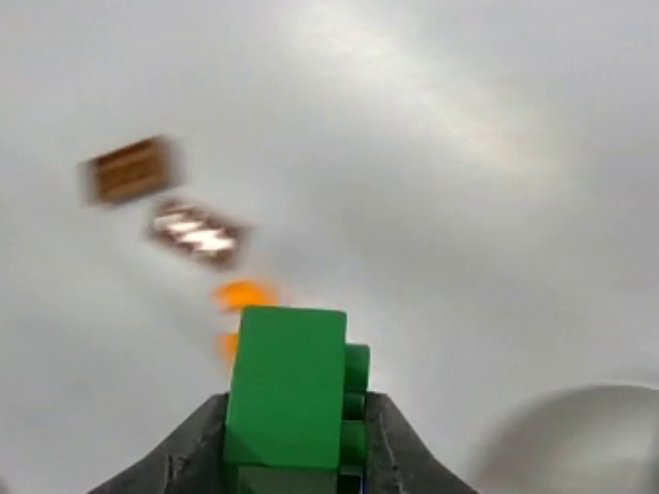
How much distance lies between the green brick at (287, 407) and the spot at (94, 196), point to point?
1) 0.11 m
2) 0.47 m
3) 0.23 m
2
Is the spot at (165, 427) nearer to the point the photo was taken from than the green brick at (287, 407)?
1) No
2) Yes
1
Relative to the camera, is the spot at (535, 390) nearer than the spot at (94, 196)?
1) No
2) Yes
2
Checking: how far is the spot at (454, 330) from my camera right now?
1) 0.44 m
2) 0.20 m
1
